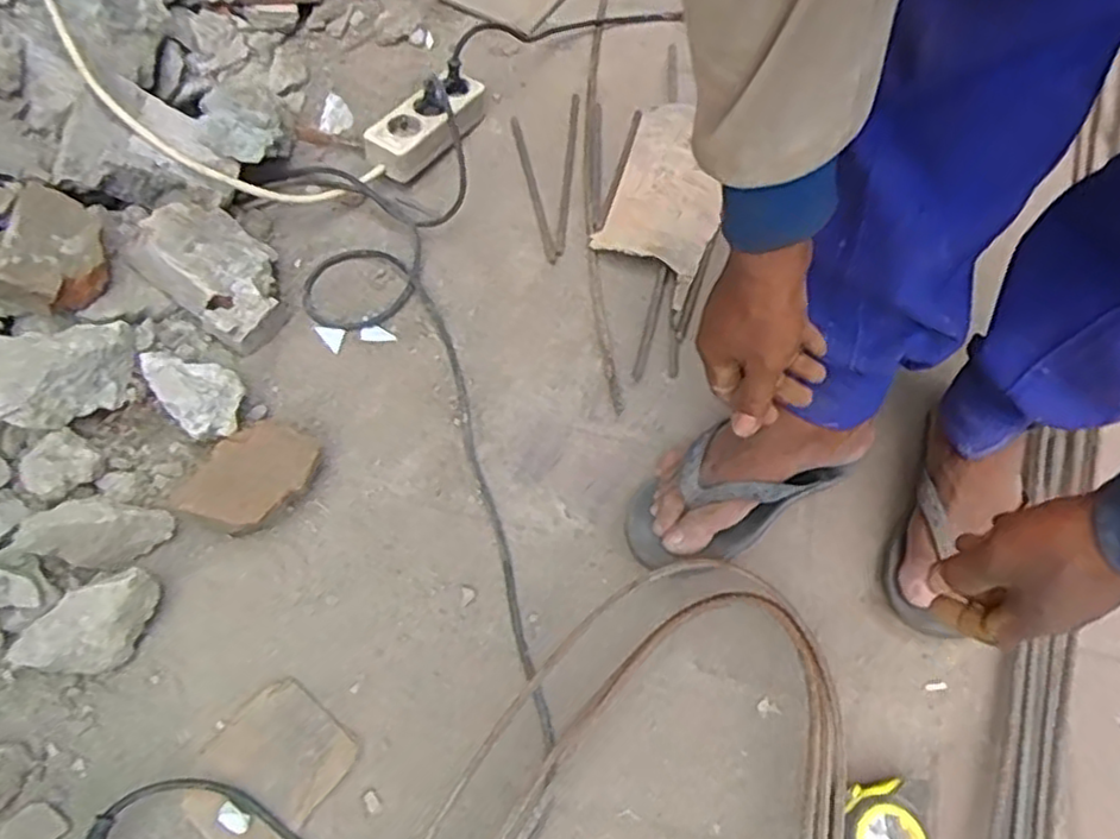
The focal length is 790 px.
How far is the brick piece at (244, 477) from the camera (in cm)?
68.5
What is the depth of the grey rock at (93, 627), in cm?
61.6
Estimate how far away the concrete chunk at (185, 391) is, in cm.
72.9
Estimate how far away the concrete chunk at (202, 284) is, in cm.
78.2
